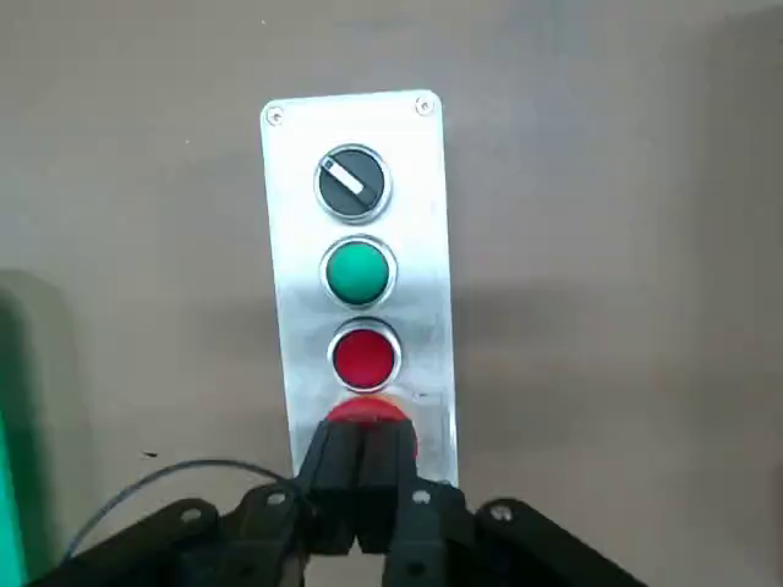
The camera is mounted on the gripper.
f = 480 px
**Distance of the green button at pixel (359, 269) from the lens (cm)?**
18 centimetres

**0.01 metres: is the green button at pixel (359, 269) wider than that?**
yep

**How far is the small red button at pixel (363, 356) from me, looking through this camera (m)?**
0.18 metres

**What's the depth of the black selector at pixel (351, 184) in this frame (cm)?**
17 centimetres

